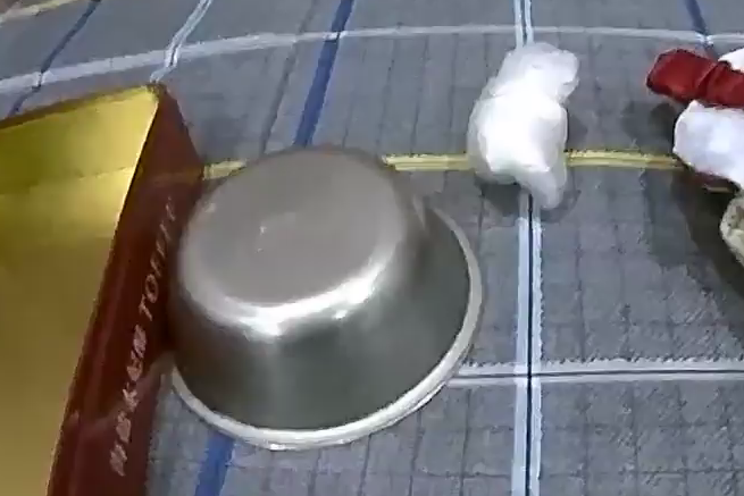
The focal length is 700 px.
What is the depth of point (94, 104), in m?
0.287
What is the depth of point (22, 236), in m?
0.306
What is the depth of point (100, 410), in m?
0.203
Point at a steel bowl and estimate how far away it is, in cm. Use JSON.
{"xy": [324, 299], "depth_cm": 21.9}
